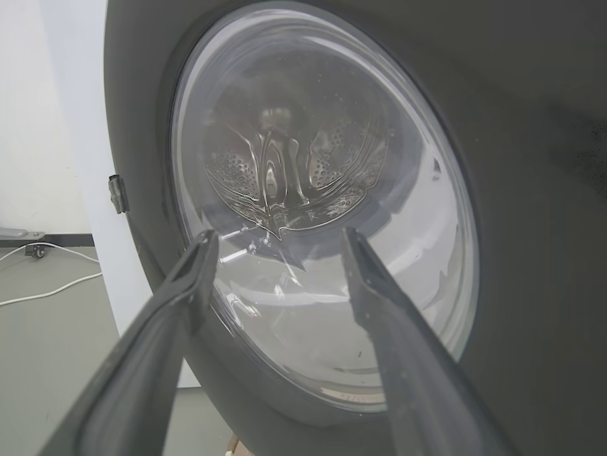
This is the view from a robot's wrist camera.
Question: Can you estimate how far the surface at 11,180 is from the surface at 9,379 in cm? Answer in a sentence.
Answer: The surface at 9,379 and the surface at 11,180 sit about 63.7 cm from each other.

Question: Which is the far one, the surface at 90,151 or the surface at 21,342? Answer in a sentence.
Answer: Of the surface at 90,151 and the surface at 21,342, the one with the larger depth is the surface at 21,342.

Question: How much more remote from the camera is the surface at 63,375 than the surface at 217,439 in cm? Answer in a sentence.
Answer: With the surface at 217,439 set to zero depth, the surface at 63,375 sits at 8.7 cm.

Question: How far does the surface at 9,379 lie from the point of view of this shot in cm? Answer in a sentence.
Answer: From the lens, the surface at 9,379 is about 60.7 cm away.

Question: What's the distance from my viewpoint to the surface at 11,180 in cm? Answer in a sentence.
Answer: Measured from the camera, the surface at 11,180 is 90.5 cm away.

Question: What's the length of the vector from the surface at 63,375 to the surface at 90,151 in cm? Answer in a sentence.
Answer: From the surface at 63,375 to the surface at 90,151 it is 55.0 cm.

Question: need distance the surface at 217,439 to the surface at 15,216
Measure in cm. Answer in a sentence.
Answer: From the surface at 217,439 to the surface at 15,216 it is 100.4 cm.

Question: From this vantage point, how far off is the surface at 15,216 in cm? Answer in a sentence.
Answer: The distance between the camera and the surface at 15,216 comes out to 96.2 cm.

